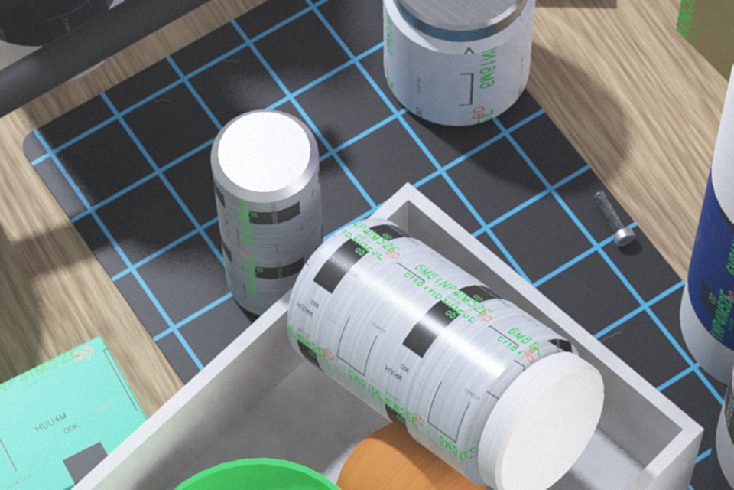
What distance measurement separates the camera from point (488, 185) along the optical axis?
1.391 m

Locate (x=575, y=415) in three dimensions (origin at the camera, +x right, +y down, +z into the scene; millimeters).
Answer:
(98, 80, 1196)

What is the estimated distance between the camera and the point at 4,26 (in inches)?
54.29

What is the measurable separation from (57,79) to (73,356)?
14.4cm

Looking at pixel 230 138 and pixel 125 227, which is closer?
pixel 230 138

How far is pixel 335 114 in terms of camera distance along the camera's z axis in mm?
1413

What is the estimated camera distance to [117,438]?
129.4 centimetres

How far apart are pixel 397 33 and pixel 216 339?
18.9cm

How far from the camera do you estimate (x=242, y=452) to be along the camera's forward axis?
51.75 inches

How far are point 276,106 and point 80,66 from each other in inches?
5.51

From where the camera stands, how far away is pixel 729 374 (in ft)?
4.336

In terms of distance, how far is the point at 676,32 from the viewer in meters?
1.439

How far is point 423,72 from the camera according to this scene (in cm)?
136.2

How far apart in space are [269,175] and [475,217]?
0.178 m

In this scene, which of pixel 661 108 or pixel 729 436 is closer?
pixel 729 436

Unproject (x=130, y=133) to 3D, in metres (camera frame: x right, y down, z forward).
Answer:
(-0.131, -0.062, 1.409)

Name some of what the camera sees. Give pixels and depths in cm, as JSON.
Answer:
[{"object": "jar", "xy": [444, 357], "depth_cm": 118.3}]

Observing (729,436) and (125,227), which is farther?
(125,227)
